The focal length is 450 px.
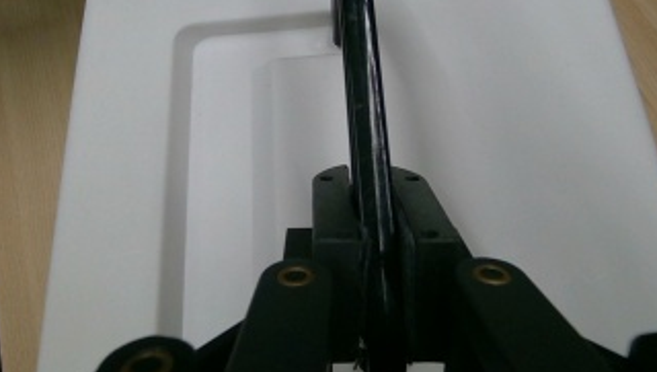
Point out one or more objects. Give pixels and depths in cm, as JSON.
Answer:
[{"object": "black handle", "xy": [362, 79], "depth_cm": 9.5}]

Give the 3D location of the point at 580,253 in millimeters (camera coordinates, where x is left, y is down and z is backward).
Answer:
(-90, 24, -161)

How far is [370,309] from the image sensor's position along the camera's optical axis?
0.083 m

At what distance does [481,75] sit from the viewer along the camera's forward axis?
18.8 centimetres

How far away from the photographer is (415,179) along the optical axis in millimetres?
108

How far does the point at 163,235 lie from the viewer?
0.583 feet

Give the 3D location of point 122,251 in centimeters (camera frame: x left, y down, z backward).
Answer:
(8.1, 2.6, -17.5)

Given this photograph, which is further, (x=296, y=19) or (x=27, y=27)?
(x=27, y=27)

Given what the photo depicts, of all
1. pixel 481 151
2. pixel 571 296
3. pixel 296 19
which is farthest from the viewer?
pixel 296 19

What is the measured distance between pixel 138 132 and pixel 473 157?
0.141 meters

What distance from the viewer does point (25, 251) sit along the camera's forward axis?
28.0 centimetres

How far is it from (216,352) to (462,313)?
37mm

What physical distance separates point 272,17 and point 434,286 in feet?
0.565

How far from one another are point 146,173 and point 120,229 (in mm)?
25

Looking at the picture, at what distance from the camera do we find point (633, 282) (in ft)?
0.500

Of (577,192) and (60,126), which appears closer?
(577,192)

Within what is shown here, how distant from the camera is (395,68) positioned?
193 mm

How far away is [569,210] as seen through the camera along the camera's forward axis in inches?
6.55
